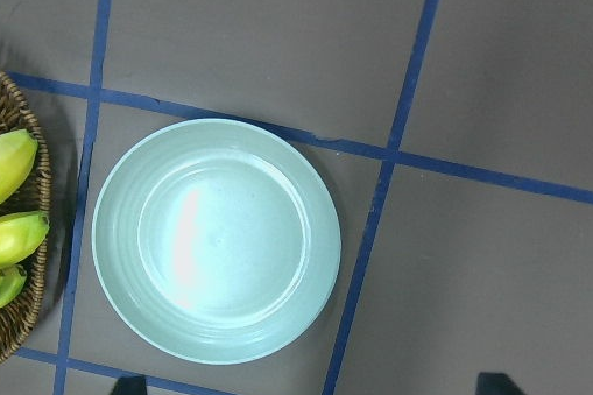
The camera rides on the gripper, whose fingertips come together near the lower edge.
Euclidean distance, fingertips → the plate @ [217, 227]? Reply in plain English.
The gap between the jaw tips and the plate @ [217, 227] is about 0.295m.
